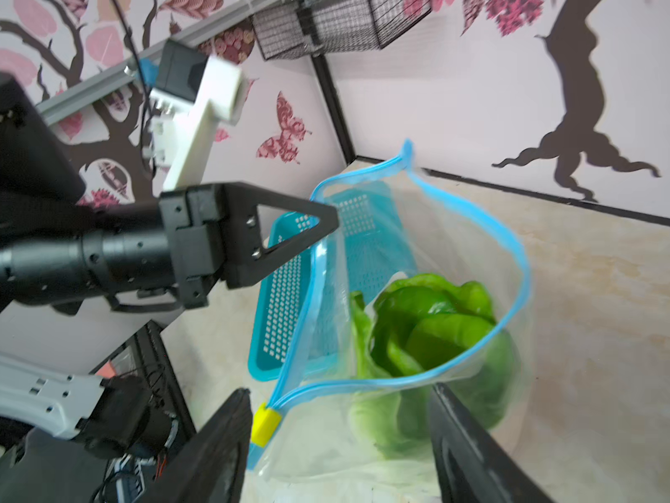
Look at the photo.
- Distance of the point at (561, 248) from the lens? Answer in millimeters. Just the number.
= 462
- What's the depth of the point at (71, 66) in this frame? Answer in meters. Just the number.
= 0.496
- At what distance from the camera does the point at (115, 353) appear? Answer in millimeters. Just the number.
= 682
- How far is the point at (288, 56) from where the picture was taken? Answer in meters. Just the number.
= 0.640
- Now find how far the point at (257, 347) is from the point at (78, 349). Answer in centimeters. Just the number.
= 53.1
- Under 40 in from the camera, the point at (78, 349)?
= yes
